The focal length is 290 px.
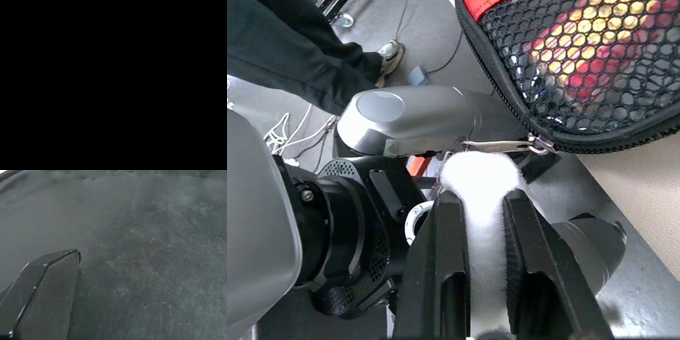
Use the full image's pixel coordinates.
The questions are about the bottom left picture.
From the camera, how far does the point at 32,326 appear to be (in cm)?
6.9

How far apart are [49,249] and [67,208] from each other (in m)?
0.023

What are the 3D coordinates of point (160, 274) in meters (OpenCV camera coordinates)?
(0.017, 0.007, 0.104)

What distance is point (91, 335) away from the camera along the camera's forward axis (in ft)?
0.320

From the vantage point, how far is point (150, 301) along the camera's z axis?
99 mm

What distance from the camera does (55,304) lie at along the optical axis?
0.266 ft

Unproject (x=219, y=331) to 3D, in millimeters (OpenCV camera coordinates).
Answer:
(34, 25, 92)

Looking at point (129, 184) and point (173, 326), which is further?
point (129, 184)

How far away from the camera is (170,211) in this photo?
121 mm

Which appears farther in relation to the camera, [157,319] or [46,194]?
[46,194]

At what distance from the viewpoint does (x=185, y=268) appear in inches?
4.12

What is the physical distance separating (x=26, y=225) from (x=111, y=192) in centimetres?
3.9

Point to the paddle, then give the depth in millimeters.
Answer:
(167,278), 103 millimeters

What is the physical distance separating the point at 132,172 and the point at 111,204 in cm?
2.1

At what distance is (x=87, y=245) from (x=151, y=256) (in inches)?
1.02

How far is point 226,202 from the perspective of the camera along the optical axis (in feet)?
0.390

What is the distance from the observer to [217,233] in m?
0.111
